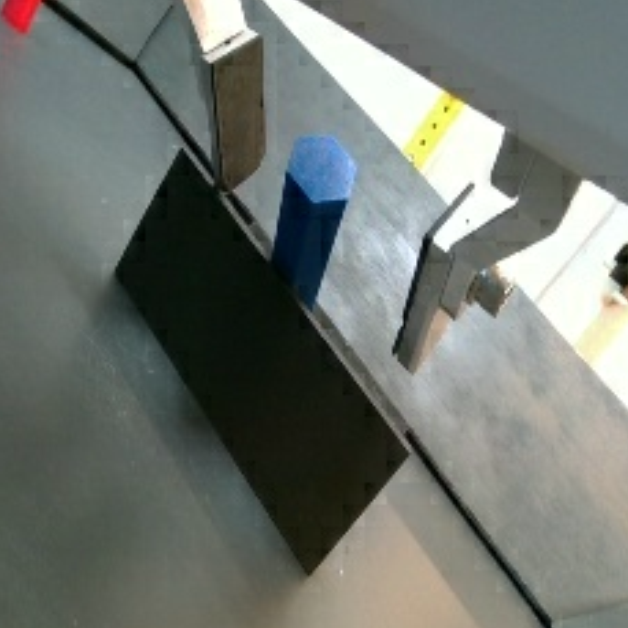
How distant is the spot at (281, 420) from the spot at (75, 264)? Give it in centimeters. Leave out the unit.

8.9

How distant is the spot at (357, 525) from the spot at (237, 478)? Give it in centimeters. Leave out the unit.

7.5

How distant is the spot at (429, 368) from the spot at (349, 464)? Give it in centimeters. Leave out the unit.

26.5

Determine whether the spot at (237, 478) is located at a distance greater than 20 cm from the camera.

Nope.

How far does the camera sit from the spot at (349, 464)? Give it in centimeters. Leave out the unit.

14.3

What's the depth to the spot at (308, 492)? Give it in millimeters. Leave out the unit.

147

